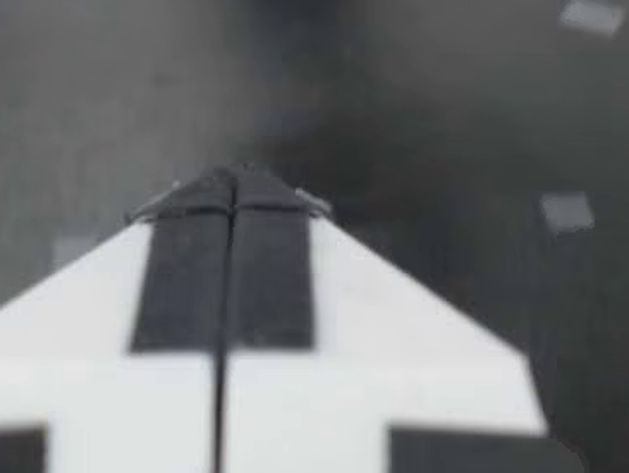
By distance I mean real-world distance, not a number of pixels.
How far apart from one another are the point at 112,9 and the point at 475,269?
25.8cm

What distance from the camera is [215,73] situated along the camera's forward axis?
1.804 ft

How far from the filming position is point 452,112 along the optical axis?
20.45 inches

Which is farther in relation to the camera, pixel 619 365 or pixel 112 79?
pixel 112 79

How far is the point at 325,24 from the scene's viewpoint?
568mm

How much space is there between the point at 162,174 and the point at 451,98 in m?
0.141

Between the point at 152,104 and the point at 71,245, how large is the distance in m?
0.093

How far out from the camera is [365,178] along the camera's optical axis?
1.627 ft

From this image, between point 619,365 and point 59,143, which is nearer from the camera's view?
point 619,365

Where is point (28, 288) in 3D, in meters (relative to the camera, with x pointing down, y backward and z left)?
(0.023, -0.468, 0.124)

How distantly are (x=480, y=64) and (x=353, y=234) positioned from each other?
0.123 meters

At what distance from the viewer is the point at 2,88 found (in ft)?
1.825

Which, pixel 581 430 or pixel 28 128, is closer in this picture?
pixel 581 430

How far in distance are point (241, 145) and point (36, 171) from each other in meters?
0.099

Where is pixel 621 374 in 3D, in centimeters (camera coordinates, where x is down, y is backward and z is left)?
(5.2, -42.4, -11.5)

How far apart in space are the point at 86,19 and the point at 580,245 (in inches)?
11.38

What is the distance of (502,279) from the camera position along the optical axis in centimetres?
45.7

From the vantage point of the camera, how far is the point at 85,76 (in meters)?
0.556

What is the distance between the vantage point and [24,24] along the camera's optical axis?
58.7cm

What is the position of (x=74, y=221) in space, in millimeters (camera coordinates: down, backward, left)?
(-7, -492, 109)

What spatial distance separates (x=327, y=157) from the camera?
505mm
